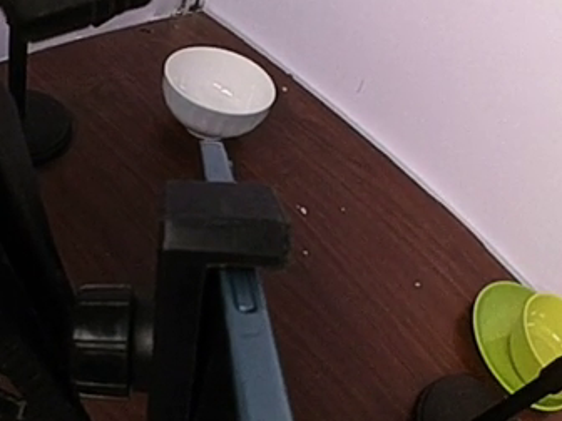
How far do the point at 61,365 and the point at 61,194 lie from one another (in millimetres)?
414

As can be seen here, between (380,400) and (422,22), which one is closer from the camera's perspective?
(380,400)

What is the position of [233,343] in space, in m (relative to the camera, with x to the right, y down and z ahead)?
(-0.007, 0.020, 0.084)

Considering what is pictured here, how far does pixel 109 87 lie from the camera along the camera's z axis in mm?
620

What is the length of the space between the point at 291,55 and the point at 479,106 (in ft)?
0.90

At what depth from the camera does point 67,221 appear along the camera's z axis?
1.553 feet

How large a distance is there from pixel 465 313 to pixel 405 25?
0.34m

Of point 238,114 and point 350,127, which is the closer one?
point 238,114

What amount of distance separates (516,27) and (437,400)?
393mm

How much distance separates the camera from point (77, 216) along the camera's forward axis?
18.92 inches

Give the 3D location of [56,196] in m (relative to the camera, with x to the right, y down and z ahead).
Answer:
(-0.203, -0.015, 0.488)

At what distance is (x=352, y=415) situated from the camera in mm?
438

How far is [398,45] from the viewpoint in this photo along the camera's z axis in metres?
0.67

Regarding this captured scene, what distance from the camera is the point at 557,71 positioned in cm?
55.1

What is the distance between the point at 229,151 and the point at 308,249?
14.4 cm

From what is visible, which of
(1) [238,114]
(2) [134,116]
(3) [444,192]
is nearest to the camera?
(1) [238,114]

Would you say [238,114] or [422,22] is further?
[422,22]

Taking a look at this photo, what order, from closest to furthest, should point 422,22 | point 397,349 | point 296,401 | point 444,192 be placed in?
point 296,401
point 397,349
point 422,22
point 444,192

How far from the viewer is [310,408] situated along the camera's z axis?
430 mm

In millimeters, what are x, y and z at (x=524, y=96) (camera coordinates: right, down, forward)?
(270, -130, 586)

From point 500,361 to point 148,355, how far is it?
0.49m

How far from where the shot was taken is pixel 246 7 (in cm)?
79.6

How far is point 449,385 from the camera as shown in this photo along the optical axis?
1.546ft
